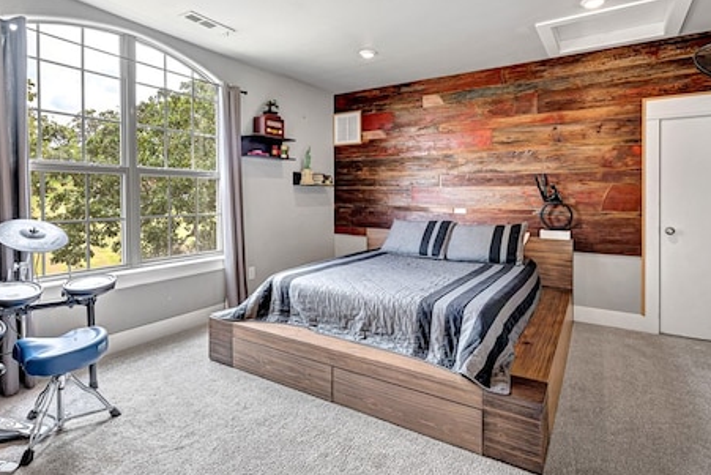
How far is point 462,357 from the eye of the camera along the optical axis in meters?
2.11

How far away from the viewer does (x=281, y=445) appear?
2.04m

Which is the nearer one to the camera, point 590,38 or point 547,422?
point 547,422

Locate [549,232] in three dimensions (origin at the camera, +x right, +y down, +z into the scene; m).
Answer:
(1.73, -0.06, 3.94)

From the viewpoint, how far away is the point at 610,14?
316cm

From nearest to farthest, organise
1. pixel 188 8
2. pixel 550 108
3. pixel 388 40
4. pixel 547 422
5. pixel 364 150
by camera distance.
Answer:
1. pixel 547 422
2. pixel 188 8
3. pixel 388 40
4. pixel 550 108
5. pixel 364 150

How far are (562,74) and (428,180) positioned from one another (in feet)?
5.27

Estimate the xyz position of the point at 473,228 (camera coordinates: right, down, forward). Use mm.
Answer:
(1066, -106, 3930)

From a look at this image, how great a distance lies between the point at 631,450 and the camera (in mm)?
2111

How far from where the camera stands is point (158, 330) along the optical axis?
331 cm

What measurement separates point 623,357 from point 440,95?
9.47 ft

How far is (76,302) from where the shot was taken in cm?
222

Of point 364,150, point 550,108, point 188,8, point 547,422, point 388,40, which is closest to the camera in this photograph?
point 547,422

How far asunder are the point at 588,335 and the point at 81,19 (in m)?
4.54

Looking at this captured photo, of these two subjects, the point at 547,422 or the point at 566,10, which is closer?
the point at 547,422

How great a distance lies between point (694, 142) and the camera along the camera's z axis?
3.51 m

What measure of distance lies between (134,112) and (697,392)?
417 centimetres

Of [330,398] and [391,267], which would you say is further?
[391,267]

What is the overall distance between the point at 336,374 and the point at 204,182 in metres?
2.21

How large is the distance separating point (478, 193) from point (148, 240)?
3.19m

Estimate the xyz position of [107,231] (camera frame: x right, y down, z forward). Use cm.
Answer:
(-186, -5, 300)

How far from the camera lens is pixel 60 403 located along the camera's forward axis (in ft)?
6.58

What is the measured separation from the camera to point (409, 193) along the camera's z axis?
4.80 meters
